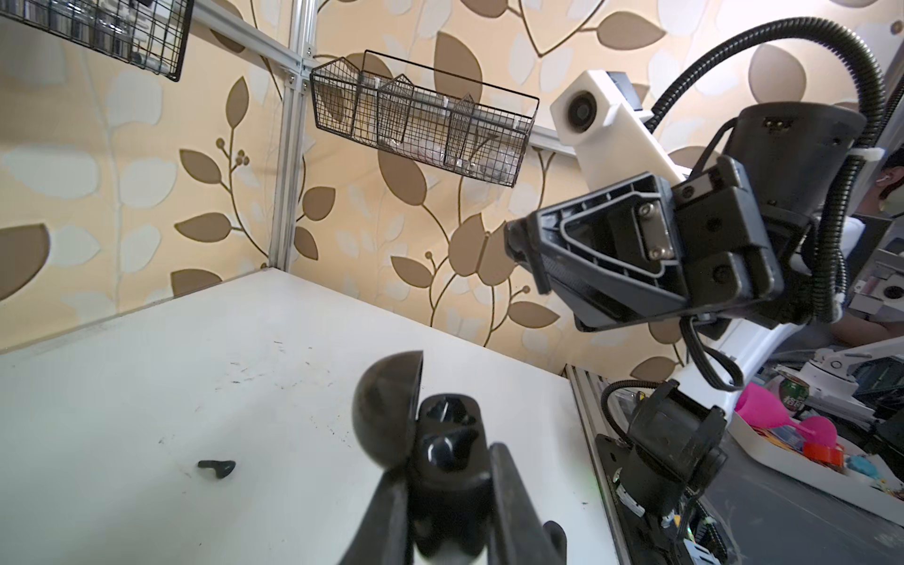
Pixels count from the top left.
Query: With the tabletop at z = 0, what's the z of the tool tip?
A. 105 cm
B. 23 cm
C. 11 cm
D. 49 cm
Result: B.
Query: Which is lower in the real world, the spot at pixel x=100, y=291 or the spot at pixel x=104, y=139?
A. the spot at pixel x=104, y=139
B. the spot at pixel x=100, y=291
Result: B.
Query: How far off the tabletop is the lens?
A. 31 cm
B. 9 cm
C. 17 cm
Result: A.
